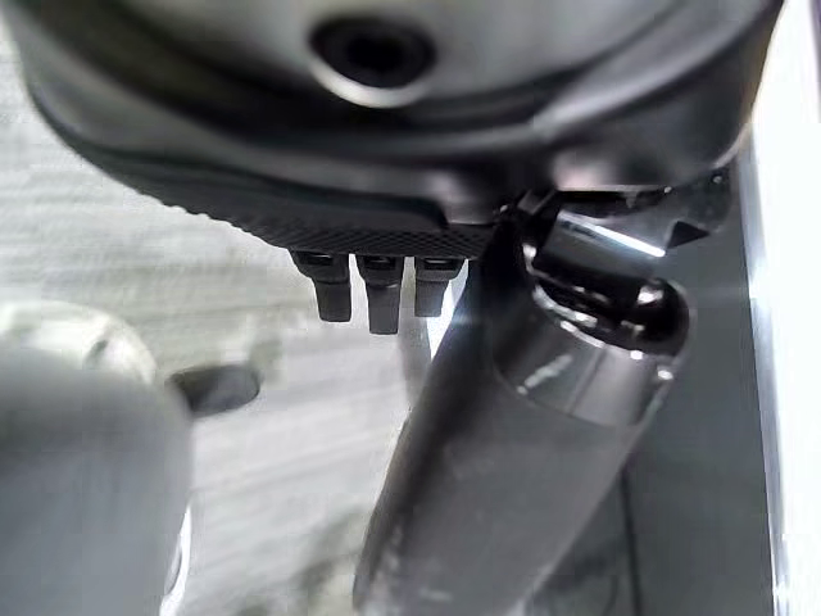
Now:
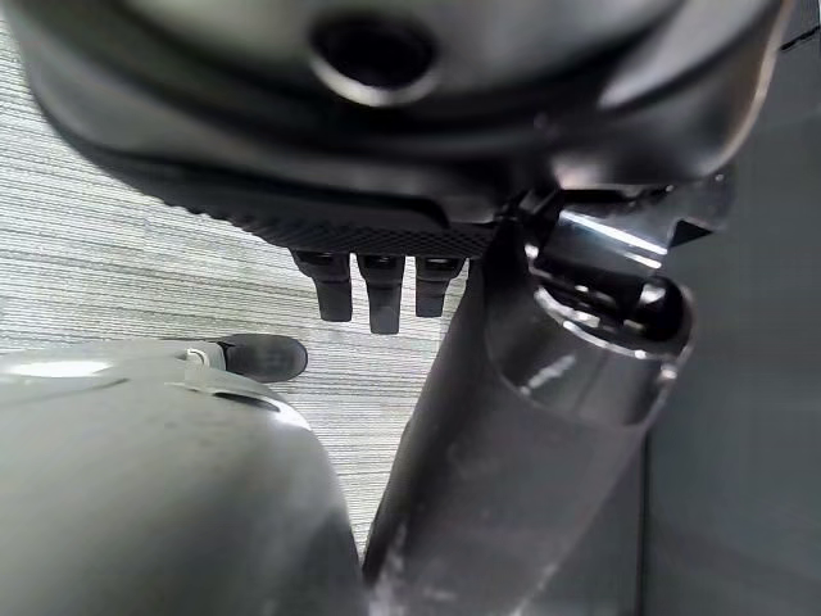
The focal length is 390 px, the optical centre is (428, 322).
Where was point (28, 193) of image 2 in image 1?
out of view
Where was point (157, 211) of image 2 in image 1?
[73, 279]
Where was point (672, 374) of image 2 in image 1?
on the gripper
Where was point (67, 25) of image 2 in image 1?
on the gripper
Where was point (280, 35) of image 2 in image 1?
on the gripper
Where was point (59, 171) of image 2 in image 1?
out of view
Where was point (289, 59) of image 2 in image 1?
on the gripper
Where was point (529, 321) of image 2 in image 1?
on the gripper
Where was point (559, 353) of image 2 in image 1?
on the gripper
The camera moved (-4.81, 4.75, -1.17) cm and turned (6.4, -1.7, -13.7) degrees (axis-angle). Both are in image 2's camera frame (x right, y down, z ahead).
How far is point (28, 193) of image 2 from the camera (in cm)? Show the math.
Match in image 1: out of view, so can't triangulate
Depth ≈ 46.8 cm
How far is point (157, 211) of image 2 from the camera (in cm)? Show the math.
Match in image 1: (73, 279)
Lens distortion: small
Without the rotation = (73, 279) rotated by (-6.4, 1.7, 13.7) degrees = (114, 245)
Disparity in x = 114 - 157 = -43 px
Pixels from centre = 114 - 428 = -314 px
Depth = (focal length × move right - pixels from centre × move ahead) / disparity = (390 × (-4.81) - (-314) × (-1.17)) / (-43) = (-1875.9 - 367.38) / (-43) = -2243.28 / (-43) = 52.2 cm
